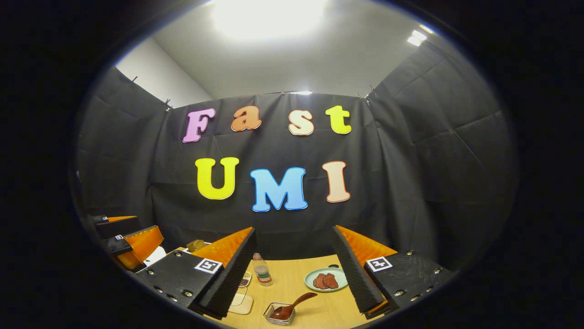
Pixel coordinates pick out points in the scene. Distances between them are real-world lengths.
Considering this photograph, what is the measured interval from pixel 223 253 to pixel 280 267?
2.435 ft

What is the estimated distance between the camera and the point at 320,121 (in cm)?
111.7

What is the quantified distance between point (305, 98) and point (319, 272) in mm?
1457

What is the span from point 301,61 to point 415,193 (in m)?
2.453

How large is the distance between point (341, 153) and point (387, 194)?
0.485 metres

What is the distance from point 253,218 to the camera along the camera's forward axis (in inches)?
32.86

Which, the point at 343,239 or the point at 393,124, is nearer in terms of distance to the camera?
the point at 343,239

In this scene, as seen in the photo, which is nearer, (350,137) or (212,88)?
(350,137)

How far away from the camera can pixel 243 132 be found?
100.2cm

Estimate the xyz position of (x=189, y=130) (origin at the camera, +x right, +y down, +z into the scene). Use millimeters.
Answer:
(-802, -319, 890)

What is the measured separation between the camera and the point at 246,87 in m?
2.288

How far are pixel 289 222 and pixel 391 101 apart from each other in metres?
1.307

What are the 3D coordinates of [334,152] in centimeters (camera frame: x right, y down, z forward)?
(29.5, -12.3, 102.6)

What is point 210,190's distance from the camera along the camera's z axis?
840 millimetres

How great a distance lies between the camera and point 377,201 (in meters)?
0.888

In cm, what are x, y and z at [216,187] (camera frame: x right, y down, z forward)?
(-50.7, 14.8, 85.5)

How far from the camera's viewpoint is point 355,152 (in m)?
1.027

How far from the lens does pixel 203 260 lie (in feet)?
0.209

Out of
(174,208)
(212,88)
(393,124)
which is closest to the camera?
(174,208)

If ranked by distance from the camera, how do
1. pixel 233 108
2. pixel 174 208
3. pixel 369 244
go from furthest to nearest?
pixel 233 108 > pixel 174 208 > pixel 369 244

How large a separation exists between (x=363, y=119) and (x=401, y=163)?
0.591 meters

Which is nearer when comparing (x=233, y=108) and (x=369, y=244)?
(x=369, y=244)

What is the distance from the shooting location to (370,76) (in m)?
1.934
